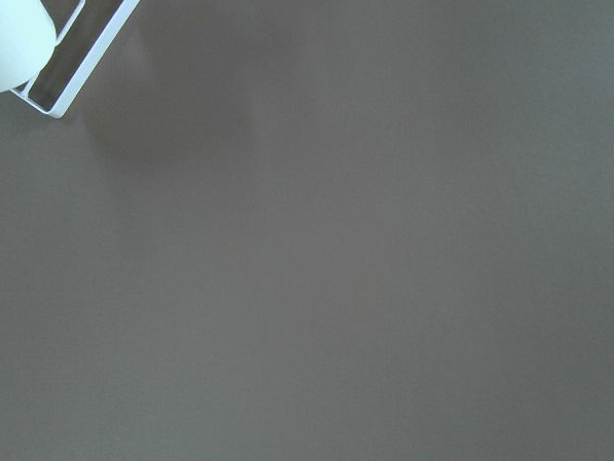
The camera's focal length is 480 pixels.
The photo places the surface at (383, 119) at a depth of 13.4 inches.
Seen from the camera, the surface at (480, 231) lies at a depth of 13.3 inches.
The surface at (476, 217) is at a depth of 13.3 inches.
